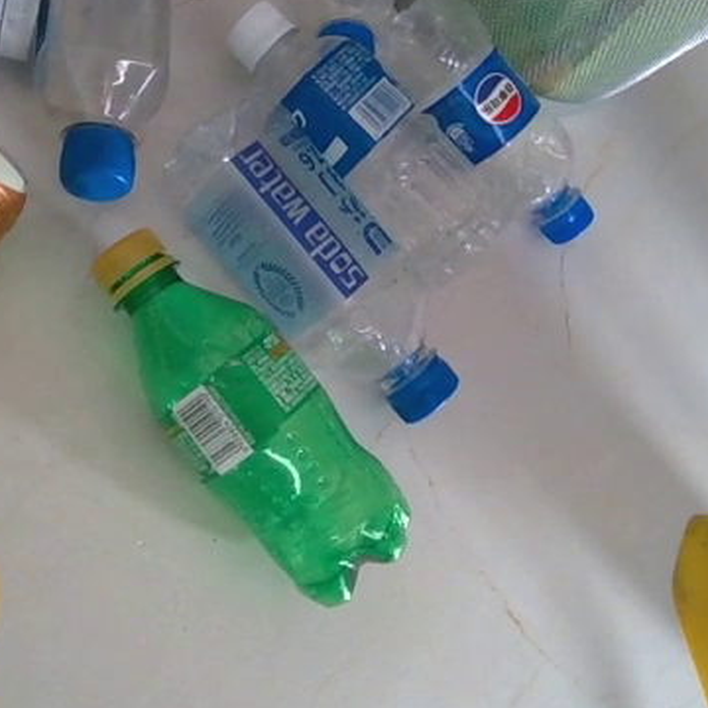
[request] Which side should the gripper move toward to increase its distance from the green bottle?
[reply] right
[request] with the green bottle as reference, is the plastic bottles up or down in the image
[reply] up
